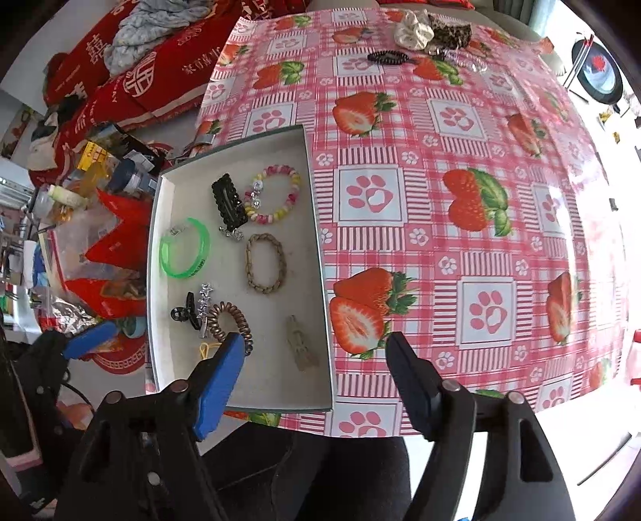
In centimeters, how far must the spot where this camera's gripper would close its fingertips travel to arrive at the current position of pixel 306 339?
10.9

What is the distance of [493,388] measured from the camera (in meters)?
0.191

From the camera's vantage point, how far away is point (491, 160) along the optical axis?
0.728ft

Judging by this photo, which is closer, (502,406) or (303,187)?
(502,406)

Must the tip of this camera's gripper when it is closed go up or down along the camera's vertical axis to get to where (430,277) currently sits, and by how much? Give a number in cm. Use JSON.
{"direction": "up", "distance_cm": 3.3}

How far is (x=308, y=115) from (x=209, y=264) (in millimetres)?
229

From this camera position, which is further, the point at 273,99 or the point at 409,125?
the point at 273,99

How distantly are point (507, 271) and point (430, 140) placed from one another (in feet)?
0.577

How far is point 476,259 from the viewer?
215 mm

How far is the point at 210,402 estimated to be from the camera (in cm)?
7.2

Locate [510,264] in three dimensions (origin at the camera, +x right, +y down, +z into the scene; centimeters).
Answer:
(21.3, -1.0, 20.5)

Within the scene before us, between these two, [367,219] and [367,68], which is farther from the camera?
[367,68]

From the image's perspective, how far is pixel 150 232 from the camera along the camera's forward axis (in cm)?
26.2

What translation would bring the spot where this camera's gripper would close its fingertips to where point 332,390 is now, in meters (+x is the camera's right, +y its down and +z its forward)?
(0.015, 0.062, 0.061)

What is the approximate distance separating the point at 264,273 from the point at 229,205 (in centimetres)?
9.3

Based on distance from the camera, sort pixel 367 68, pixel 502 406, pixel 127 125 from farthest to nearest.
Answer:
pixel 127 125
pixel 367 68
pixel 502 406

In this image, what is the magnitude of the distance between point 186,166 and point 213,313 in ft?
0.648

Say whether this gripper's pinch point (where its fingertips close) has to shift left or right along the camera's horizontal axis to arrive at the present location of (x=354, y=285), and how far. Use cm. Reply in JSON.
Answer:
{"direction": "right", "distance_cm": 3.8}

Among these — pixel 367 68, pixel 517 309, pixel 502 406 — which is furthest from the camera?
pixel 367 68

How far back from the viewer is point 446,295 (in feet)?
0.714

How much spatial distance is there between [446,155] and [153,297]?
0.390m

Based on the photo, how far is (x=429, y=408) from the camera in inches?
2.65

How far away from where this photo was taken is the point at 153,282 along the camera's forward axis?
0.258m

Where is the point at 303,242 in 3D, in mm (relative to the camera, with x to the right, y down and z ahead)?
(-11, -32, 248)

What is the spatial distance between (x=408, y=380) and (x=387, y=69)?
40.5 centimetres

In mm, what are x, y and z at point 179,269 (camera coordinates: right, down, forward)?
(-168, -5, 275)

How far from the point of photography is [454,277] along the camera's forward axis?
0.716ft
